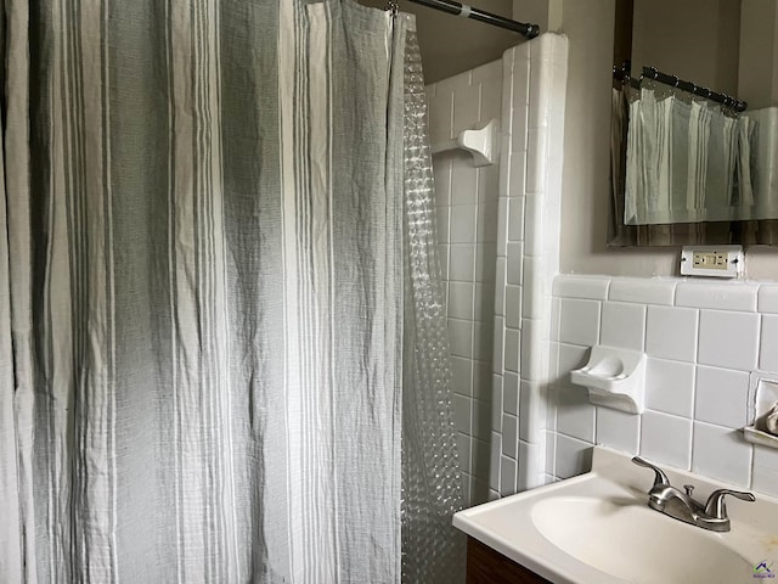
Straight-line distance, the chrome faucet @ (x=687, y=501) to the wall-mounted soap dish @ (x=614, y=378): 23 centimeters.
